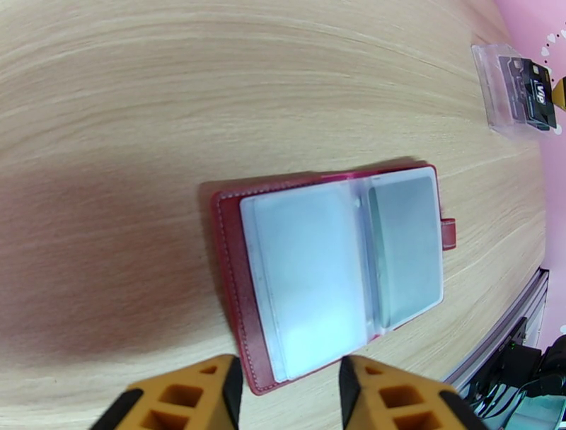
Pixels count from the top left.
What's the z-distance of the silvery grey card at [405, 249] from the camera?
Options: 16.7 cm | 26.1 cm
16.7 cm
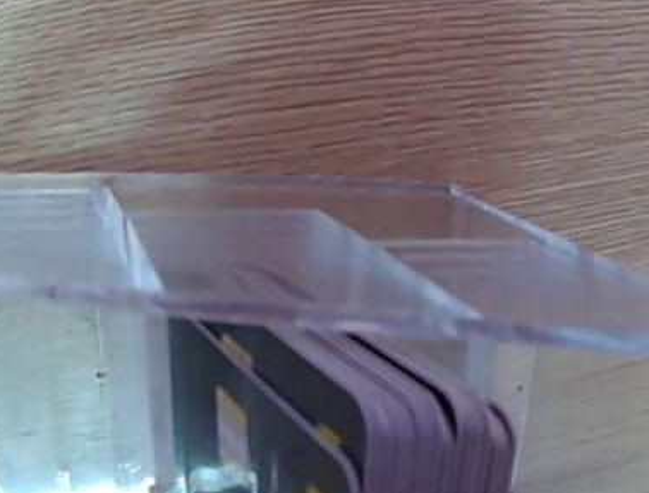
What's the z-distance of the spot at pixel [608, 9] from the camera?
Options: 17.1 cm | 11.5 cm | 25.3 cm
11.5 cm
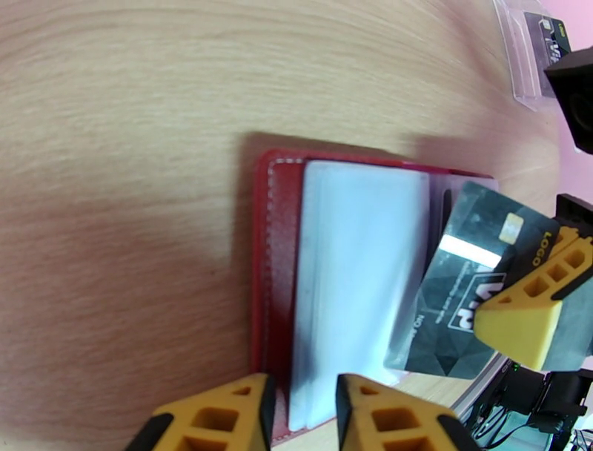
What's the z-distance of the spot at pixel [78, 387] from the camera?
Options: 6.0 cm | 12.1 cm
6.0 cm
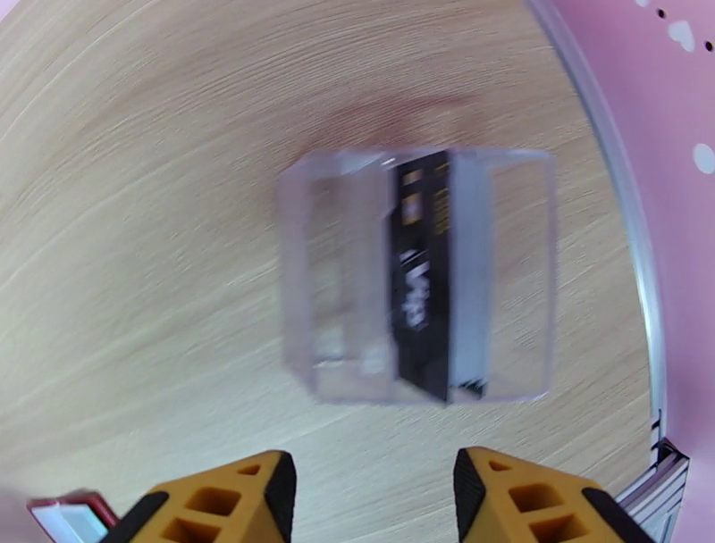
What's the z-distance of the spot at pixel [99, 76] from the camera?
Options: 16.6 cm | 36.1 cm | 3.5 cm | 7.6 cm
16.6 cm
